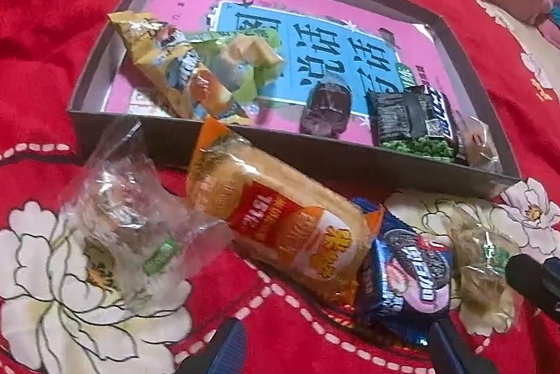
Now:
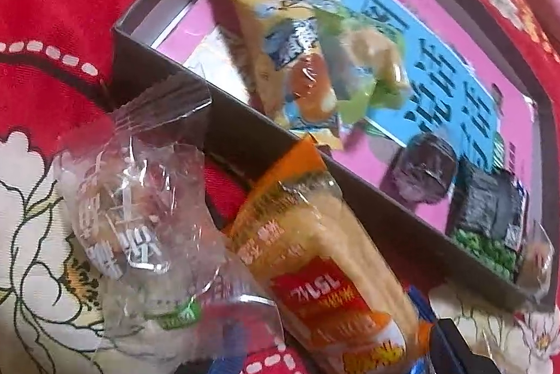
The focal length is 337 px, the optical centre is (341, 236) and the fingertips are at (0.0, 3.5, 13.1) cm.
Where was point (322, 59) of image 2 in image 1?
[209, 72]
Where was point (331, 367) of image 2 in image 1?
[307, 277]
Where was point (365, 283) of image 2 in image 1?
[290, 190]
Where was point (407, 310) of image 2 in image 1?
[344, 205]
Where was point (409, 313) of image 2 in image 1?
[347, 207]
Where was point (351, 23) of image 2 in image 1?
[224, 40]
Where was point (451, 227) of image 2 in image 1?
[378, 145]
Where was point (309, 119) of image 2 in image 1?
[215, 113]
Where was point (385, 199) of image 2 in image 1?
[294, 137]
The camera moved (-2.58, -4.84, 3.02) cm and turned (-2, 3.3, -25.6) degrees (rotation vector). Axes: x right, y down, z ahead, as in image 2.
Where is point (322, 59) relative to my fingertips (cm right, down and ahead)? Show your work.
Same point in image 1: (209, 72)
Lens distortion: too large to triangulate
Depth ≈ 11.5 cm
Right of the camera ≈ -0.7 cm
Down from the camera ≈ -6.7 cm
Offset = (right, down, depth) - fingertips = (-0.7, -6.7, 11.5) - (0.0, 3.5, 13.1) = (-0.7, -10.2, -1.6) cm
If I closed now, would that point be between the fingertips? no
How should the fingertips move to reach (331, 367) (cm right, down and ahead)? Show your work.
Same point in image 1: (307, 277)
Lens distortion: small
Without the rotation = (307, 277) rotated by (2, -3.3, 25.6) degrees = (276, 243)
Parallax in y = 243 - 367 = -124 px
Pixels from centre = 243 - 236 = 7 px
Depth = (focal length · move down - pixels from centre · move ahead) / parallax = (337 · (-4.84) - 7 · 3.02) / (-124) = (-1631.08 - 21.14) / (-124) = -1652.22 / (-124) = 13.3 cm
Right of the camera ≈ -0.4 cm
Down from the camera ≈ 5.4 cm
Offset = (right, down, depth) - fingertips = (-0.4, 5.4, 13.3) - (0.0, 3.5, 13.1) = (-0.4, 1.9, 0.2) cm
If I closed now, would that point be between the fingertips? no
